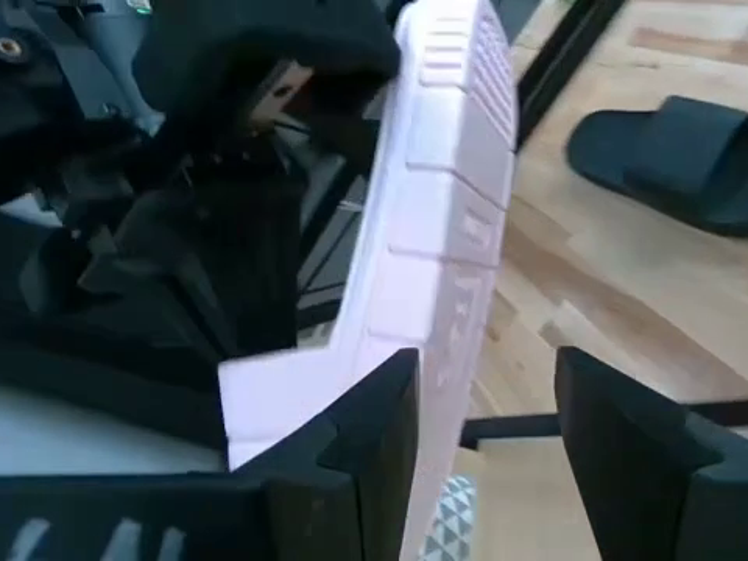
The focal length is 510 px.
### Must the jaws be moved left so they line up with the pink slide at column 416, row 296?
Yes.

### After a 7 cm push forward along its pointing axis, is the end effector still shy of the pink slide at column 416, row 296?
No.

